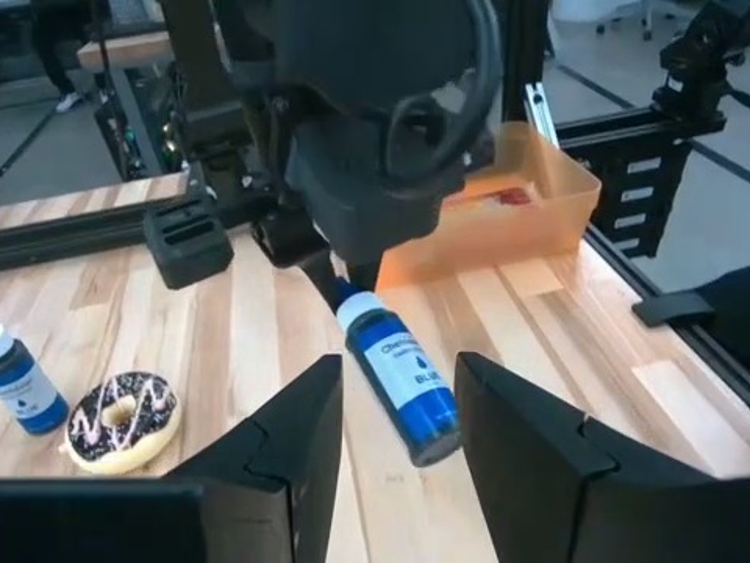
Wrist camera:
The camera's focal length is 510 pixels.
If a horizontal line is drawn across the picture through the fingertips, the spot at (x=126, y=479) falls below it.
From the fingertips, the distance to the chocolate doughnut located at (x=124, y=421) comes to 33.0 cm.
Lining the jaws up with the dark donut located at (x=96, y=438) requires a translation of 19.5 cm to the left and 16.6 cm down.
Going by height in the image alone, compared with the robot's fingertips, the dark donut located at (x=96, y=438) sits lower.
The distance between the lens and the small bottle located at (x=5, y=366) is 36.1 cm.
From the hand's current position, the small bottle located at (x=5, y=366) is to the left.
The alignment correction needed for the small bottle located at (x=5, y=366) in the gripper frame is 26.5 cm to the left and 12.2 cm down.
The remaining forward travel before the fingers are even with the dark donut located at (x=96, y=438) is 19.9 cm.
